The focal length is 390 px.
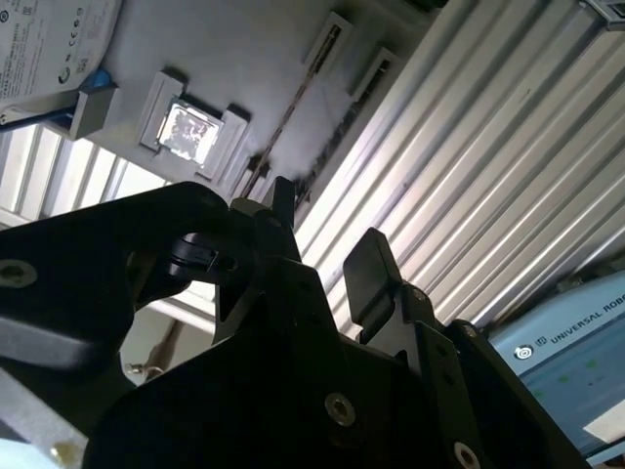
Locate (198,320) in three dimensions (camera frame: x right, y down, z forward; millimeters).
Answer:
(-106, 82, 363)

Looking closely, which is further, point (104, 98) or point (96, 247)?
point (104, 98)

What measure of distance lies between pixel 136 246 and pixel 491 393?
0.089 m

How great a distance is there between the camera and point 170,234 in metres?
0.091

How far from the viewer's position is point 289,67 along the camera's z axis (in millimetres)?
252

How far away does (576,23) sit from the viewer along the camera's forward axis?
0.817 feet

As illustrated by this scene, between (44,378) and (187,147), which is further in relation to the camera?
(187,147)

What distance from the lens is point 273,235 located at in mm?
111

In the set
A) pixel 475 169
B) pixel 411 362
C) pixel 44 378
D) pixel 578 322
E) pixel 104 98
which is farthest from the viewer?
pixel 578 322

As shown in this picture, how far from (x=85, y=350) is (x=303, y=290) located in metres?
0.044

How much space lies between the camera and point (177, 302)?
35.6cm

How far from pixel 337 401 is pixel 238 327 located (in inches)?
1.46

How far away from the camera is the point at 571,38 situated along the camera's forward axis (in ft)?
0.830

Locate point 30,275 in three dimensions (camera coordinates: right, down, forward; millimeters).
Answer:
(-48, 7, 65)

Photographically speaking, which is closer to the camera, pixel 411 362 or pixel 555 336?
pixel 411 362

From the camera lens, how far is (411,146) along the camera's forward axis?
0.287 metres

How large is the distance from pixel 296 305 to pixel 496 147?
0.859 feet

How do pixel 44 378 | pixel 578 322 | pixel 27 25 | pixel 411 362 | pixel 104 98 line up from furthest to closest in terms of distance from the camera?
pixel 578 322, pixel 104 98, pixel 27 25, pixel 411 362, pixel 44 378

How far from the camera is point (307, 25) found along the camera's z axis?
241mm

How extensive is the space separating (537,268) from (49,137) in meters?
0.410

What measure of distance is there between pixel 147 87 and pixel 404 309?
234 mm

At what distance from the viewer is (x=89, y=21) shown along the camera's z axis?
0.684 feet

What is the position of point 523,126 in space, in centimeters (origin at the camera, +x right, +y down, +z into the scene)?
(15.5, -7.8, 28.0)
